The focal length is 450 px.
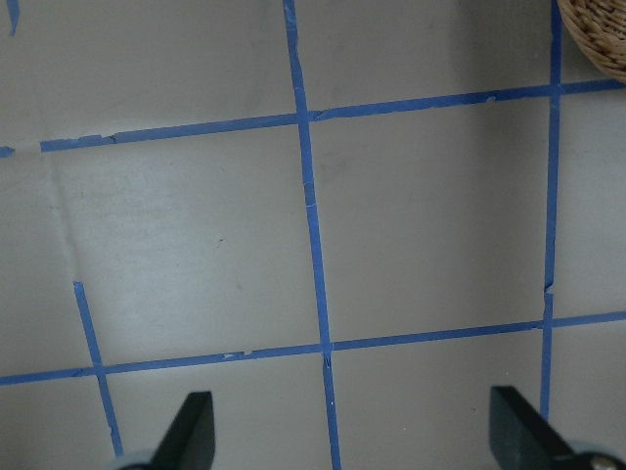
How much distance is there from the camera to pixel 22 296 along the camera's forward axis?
0.466 metres

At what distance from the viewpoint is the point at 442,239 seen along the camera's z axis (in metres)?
0.456

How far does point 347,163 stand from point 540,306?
0.835 feet

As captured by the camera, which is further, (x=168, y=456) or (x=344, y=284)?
(x=344, y=284)

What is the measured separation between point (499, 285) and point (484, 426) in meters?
0.170

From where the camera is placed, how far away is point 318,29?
405 millimetres

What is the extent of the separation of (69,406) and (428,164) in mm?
462

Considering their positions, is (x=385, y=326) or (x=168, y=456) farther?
(x=385, y=326)

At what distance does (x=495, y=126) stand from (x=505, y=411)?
0.353 metres

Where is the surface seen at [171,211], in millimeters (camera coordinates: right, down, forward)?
(-140, -23, 445)

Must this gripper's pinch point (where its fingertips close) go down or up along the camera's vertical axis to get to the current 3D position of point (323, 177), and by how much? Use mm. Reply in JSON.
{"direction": "up", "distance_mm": 113}

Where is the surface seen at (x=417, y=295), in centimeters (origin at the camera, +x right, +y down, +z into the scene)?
(10.6, 6.2, 47.2)

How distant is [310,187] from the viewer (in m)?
0.441

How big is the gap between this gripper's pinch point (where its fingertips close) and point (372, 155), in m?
0.308

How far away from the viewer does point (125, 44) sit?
0.406m

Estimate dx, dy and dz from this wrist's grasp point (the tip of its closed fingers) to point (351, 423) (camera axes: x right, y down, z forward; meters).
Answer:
(0.029, 0.153, 0.350)

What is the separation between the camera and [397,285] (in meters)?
0.469

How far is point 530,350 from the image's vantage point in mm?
490

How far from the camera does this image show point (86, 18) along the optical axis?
0.400m

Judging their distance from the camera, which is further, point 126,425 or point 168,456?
point 126,425

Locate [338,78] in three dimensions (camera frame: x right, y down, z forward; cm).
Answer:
(2.2, -14.3, 41.6)

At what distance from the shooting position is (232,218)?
44.8 centimetres

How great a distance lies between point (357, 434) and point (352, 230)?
0.780ft

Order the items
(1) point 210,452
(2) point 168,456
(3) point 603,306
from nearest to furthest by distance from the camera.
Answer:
(2) point 168,456, (1) point 210,452, (3) point 603,306

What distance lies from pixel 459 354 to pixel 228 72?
0.370 m

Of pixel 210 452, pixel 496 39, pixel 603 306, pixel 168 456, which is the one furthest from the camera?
pixel 603 306

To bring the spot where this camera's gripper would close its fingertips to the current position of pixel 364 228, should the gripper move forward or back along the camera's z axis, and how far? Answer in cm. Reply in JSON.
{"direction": "forward", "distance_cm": 29.2}
